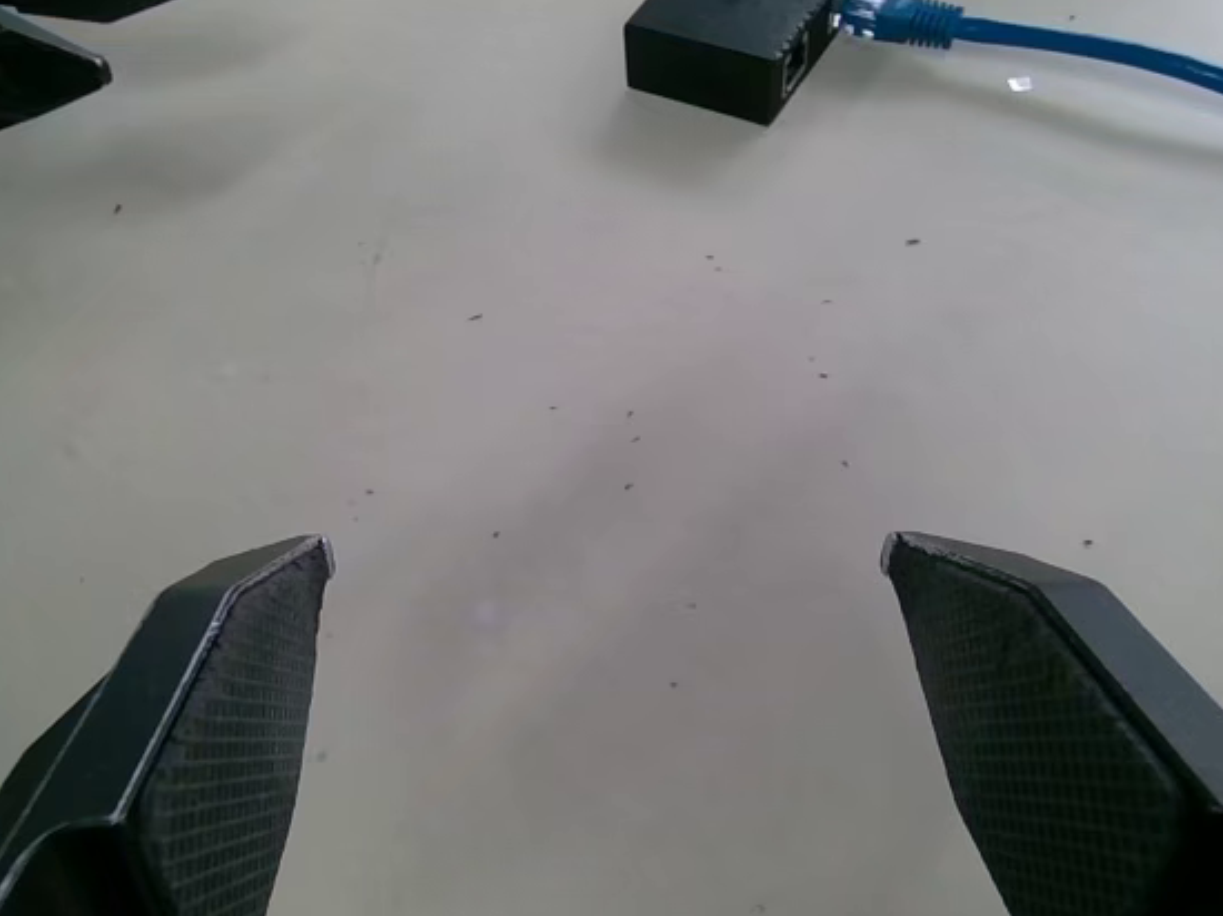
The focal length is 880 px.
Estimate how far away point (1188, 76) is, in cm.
19.0
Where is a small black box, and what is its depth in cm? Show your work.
Position in the image: (719, 45)
Opposite edges: (625, 52), (823, 52)
Span in pixels = 823 − 625 = 198 px
Physical span ≈ 4.9 cm
Depth = focal length × physical span ÷ span in pixels = 880 × 4.9 ÷ 198 = 21.8 cm
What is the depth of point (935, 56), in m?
0.208
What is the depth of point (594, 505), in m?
0.164
